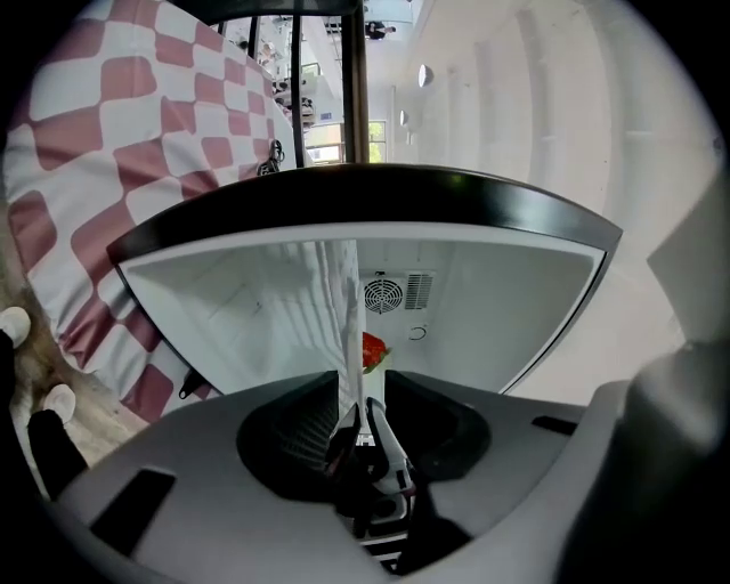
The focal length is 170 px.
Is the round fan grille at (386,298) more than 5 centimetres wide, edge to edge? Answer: Yep.
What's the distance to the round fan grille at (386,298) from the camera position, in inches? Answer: Approximately 12.8 inches.
